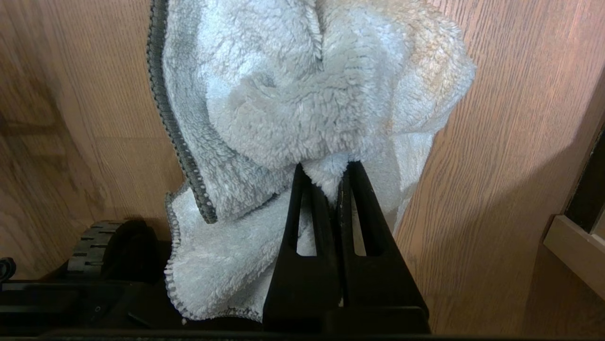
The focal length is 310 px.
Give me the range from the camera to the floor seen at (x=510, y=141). approximately 45.7 centimeters
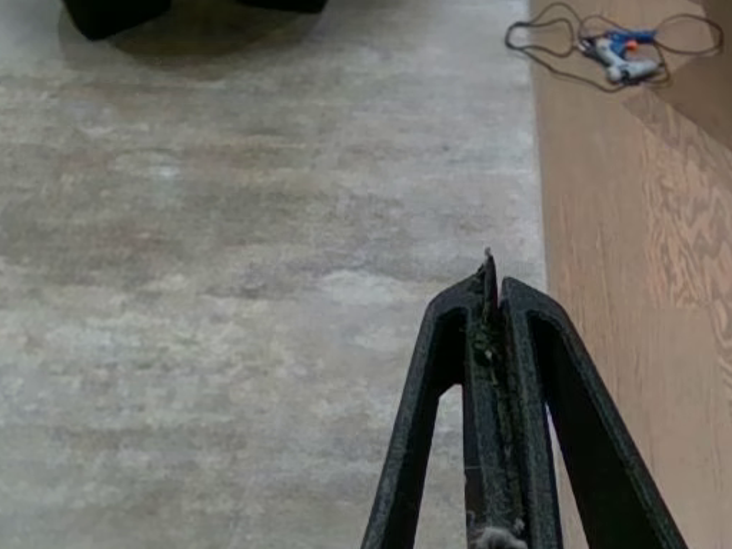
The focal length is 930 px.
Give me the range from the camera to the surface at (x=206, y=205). approximately 173.0 centimeters
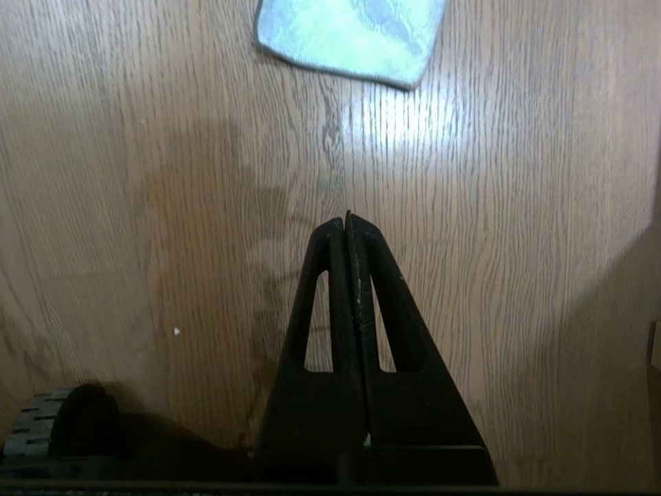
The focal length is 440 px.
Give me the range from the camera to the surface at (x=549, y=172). approximately 51.7 centimeters
